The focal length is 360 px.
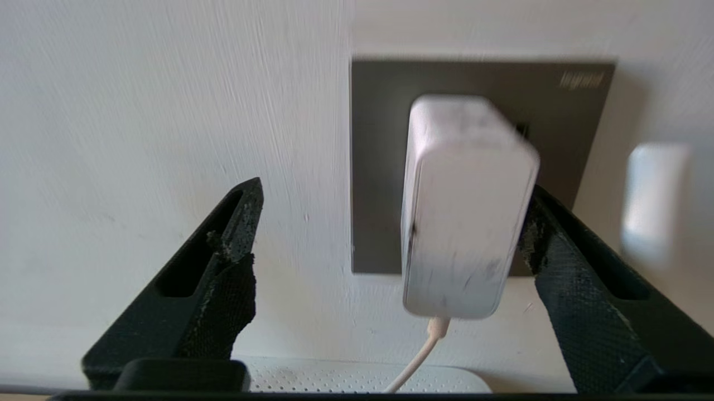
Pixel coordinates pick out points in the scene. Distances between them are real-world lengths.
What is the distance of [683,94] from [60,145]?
0.838 ft

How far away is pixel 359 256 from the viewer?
0.165 metres

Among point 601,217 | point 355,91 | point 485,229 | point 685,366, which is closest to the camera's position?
point 685,366

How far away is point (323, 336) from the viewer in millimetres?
196

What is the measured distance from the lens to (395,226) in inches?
6.25

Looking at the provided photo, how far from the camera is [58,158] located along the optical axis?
0.513 ft

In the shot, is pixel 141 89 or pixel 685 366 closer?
pixel 685 366

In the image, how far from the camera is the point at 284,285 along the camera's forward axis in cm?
18.3

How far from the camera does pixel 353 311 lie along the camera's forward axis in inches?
7.44

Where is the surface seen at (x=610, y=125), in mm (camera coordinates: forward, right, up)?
(147, 103, 33)

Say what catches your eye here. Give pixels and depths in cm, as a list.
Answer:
- router (357,378): 19.3 cm
- white adapter (466,206): 8.9 cm
- dark grey wall socket (380,166): 14.5 cm

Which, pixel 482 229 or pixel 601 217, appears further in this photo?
pixel 601 217

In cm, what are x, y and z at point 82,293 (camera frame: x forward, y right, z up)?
(18.9, -14.5, -4.6)

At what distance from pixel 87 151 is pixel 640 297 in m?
0.197

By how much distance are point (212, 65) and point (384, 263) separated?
10.9 centimetres

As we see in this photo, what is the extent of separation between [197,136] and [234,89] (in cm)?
2.6

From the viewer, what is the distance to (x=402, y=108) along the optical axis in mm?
135

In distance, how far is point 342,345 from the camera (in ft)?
0.649
